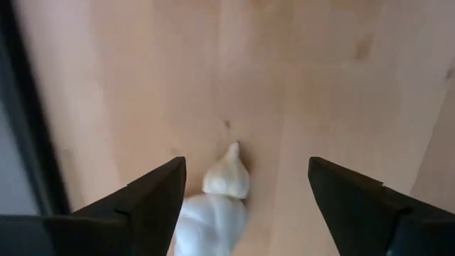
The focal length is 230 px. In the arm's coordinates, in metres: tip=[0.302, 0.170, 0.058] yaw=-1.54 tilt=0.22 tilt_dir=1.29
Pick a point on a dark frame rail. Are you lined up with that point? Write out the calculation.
Dark frame rail: at (20, 107)
Going straight down, the gripper lands at: (261, 134)
Offset right in the image ≈ -0.192 m
Offset up in the image ≈ 0.018 m
Image right, in the arm's axes = (cos(yaw), sin(yaw)) = (cos(-1.54), sin(-1.54)) = (0.031, -1.000)
Image up, in the arm's axes = (-sin(yaw), cos(yaw)) = (1.000, 0.031)
Move = offset right × image right + offset up × image up = -0.192 × (0.031, -1.000) + 0.018 × (1.000, 0.031) = (0.012, 0.193) m
Goal = tip + move = (0.302, 0.170) + (0.012, 0.193) = (0.314, 0.363) m
Length of the move = √(0.012² + 0.193²) = 0.193 m
Lined up (within 0.02 m)? 0.193 ≥ 0.02, so no
